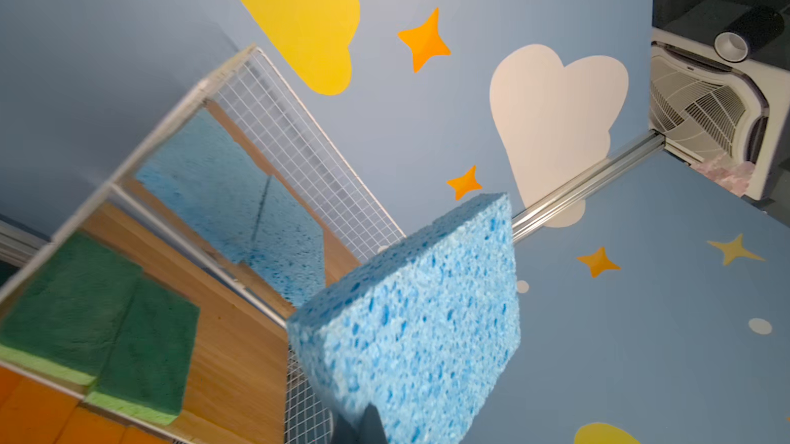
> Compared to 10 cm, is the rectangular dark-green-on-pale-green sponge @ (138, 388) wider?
No
